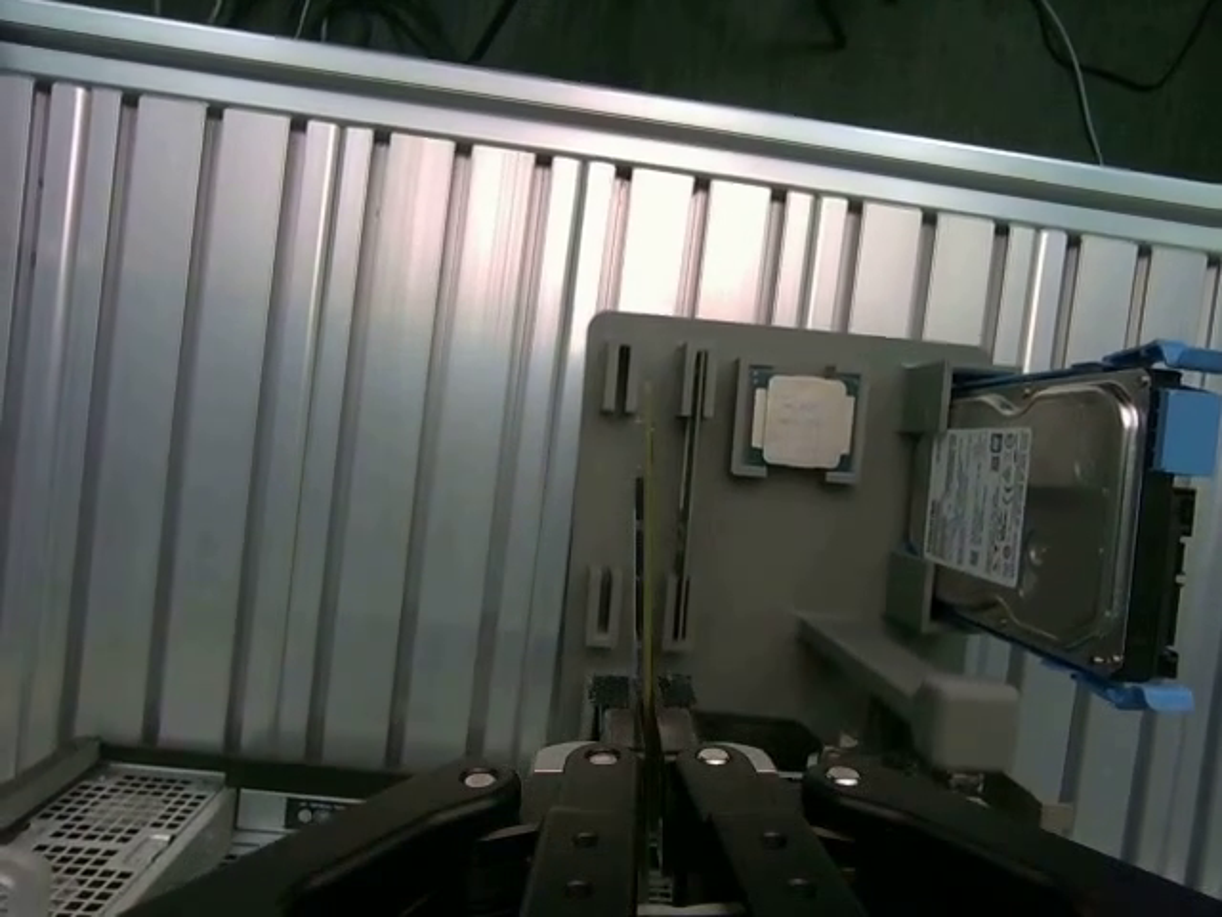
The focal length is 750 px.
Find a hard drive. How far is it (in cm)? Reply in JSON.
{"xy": [1054, 526], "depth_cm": 26.4}
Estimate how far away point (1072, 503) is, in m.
0.26
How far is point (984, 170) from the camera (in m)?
0.38
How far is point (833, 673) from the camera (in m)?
0.38
